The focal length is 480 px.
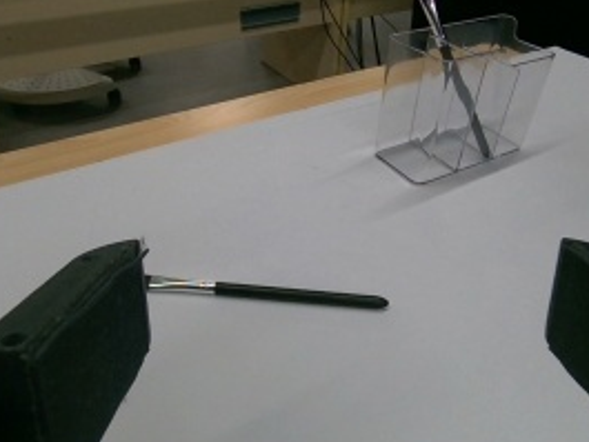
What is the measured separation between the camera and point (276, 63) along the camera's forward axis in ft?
6.993

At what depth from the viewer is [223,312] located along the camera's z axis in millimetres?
280

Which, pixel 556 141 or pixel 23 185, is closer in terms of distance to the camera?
pixel 23 185

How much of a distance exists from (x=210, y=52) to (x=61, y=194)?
2.137 metres

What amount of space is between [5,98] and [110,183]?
5.532ft

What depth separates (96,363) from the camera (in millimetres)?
75

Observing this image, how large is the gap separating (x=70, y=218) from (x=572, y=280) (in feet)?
1.098

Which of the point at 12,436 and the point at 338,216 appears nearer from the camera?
the point at 12,436

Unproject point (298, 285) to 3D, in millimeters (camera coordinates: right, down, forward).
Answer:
(3, 40, 297)

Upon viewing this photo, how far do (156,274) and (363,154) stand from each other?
0.689ft

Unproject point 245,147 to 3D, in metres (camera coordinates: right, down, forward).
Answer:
(-0.043, -0.064, 0.427)

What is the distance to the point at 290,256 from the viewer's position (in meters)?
0.318

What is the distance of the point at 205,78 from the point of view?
82.32 inches

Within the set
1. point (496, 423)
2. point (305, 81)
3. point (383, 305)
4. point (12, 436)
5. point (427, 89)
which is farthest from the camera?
point (305, 81)

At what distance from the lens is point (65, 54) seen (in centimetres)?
132.1

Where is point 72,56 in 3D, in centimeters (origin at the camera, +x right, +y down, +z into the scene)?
(-60.8, -44.9, 133.3)

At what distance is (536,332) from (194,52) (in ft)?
7.632

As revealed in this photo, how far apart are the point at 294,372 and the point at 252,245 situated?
0.104 m

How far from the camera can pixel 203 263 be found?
0.312 m

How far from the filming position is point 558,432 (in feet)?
0.730

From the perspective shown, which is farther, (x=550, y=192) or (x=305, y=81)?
(x=305, y=81)

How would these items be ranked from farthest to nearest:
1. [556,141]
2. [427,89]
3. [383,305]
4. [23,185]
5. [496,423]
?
[556,141] > [23,185] > [427,89] > [383,305] > [496,423]

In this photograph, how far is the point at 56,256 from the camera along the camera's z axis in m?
0.315
